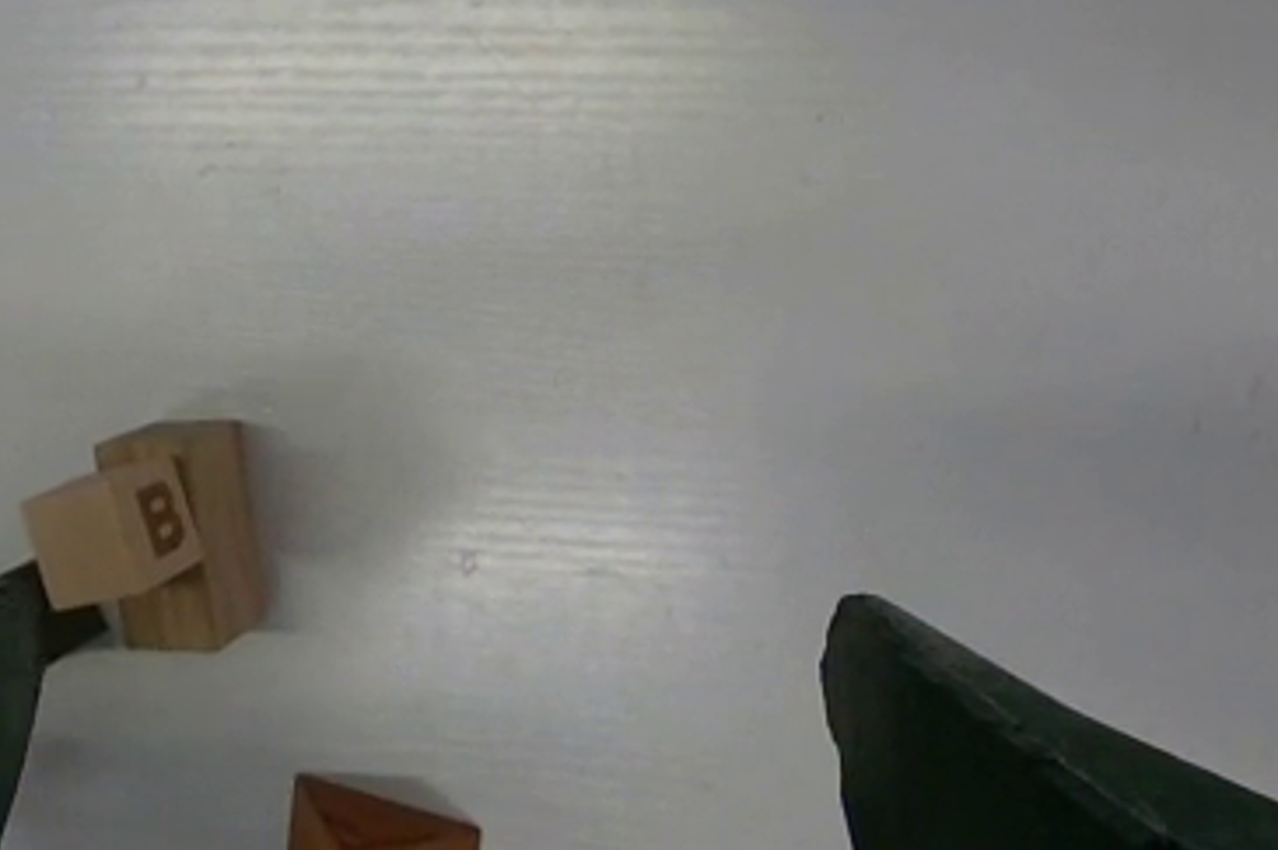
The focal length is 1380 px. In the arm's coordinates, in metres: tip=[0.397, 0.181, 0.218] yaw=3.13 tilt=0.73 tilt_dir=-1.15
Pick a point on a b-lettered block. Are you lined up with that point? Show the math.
B-lettered block: pixel (120, 540)
Spot straight below the gripper: (755, 349)
Gap right in the picture ≈ -0.142 m
Gap up in the picture ≈ -0.047 m
Picture right, in the arm's axes = (cos(yaw), sin(yaw)) = (cos(3.13), sin(3.13)) = (-1.000, 0.012)
Picture up, in the arm's axes = (-sin(yaw), cos(yaw)) = (-0.012, -1.000)
Move = gap right × picture right + gap up × picture up = -0.142 × (-1.000, 0.012) + (-0.047) × (-0.012, -1.000) = (0.143, 0.045) m
New position = tip + move = (0.397, 0.181) + (0.143, 0.045) = (0.540, 0.226) m
Distance to move = √(0.143² + 0.045²) = 0.150 m
Lined up (within 0.02 m)? 0.150 ≥ 0.02, so no
